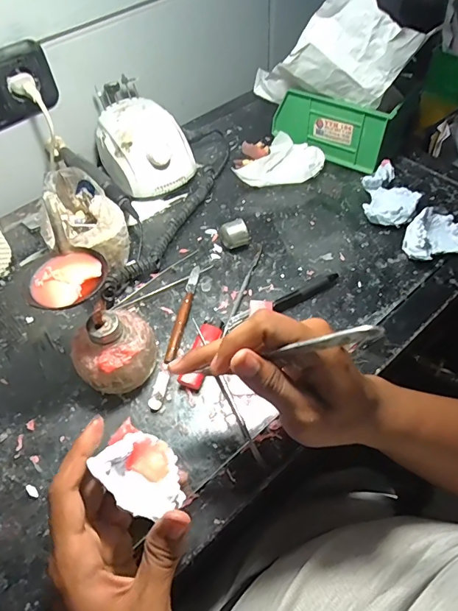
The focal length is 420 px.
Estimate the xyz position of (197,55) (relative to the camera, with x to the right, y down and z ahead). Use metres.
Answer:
(-0.060, -0.482, 0.804)

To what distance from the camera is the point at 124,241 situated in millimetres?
464

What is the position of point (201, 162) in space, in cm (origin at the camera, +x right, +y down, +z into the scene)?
(-4.1, -21.1, 61.5)

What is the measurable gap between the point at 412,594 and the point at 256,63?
823 millimetres

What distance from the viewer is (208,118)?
0.691m

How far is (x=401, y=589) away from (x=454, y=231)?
1.188 feet

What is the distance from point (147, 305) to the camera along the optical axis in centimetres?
46.2

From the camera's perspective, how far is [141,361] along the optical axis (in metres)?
0.378

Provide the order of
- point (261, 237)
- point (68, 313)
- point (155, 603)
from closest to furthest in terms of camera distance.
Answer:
point (155, 603), point (68, 313), point (261, 237)

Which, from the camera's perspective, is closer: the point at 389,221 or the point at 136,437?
the point at 136,437

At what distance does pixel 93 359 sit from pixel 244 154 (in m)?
0.392

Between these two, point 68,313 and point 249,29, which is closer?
point 68,313

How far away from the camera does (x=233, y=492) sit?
1.127 feet

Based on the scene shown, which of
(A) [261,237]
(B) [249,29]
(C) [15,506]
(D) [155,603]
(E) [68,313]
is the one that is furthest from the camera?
(B) [249,29]

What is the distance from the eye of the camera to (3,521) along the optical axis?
33.7 centimetres

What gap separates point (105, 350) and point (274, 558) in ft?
0.762

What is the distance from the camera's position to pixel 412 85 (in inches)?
34.26

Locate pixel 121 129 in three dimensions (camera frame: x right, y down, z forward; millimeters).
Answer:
(-138, -227, 536)

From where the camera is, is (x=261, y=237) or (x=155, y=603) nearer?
(x=155, y=603)

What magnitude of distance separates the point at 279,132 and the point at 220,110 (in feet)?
0.501

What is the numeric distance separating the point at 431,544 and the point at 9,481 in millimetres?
339

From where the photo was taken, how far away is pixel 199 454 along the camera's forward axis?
0.361 m

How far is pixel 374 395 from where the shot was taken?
30.8 cm
